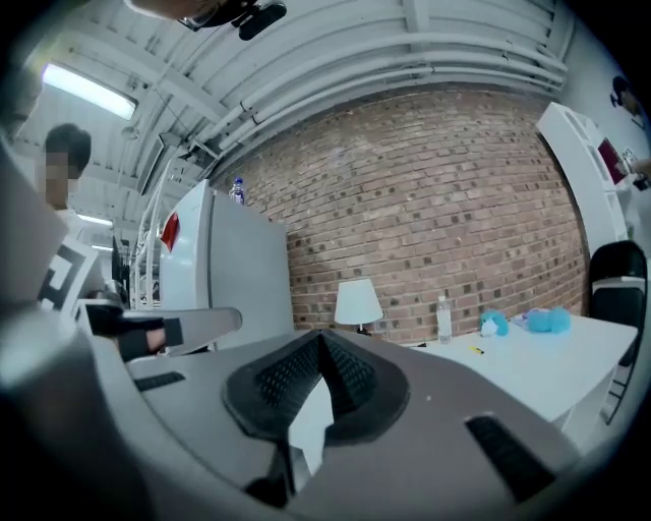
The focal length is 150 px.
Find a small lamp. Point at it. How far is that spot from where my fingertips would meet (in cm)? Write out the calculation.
Where the fingertips would meet: pixel (314, 327), depth ≈ 10.7 cm
Small lamp: pixel (358, 306), depth ≈ 57.5 cm
Forward = object depth - fingertip depth = 57.5 - 10.7 = 46.8 cm
Right of the fingertips ≈ 14.3 cm
Down from the fingertips ≈ 14.8 cm
Distance = sqrt(forward^2 + right^2 + down^2) = sqrt(46.8^2 + 14.3^2 + 14.8^2) = 51.1 cm
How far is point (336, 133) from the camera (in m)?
0.949
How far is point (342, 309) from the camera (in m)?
0.609
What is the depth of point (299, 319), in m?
0.898
